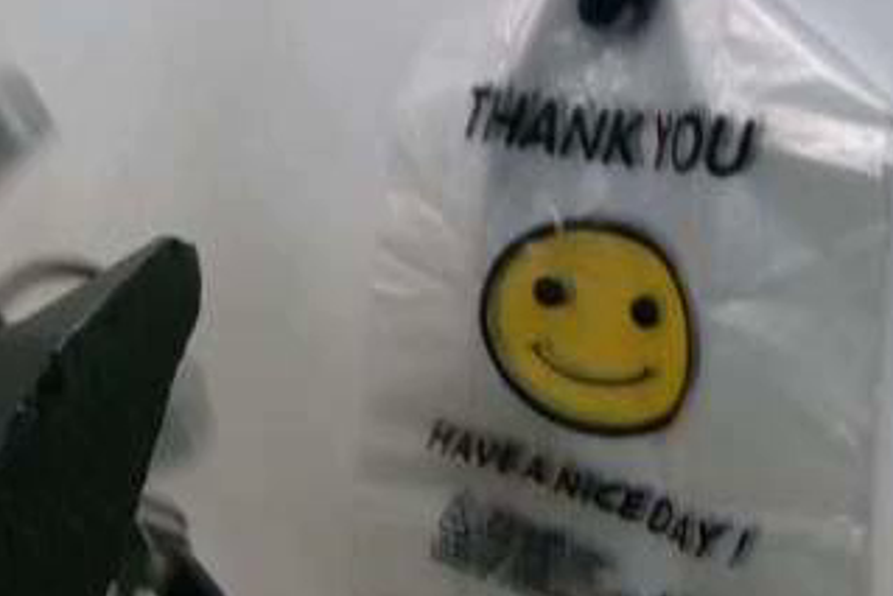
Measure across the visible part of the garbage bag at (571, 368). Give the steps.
Physical size ≈ 29.5 cm
Opposite edges: (369, 355), (874, 389)
Size in the image = √((874 - 369)² + (389 - 355)²) = 506 px
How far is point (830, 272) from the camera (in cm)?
43.0
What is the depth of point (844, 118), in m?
0.43
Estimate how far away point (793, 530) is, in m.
0.44
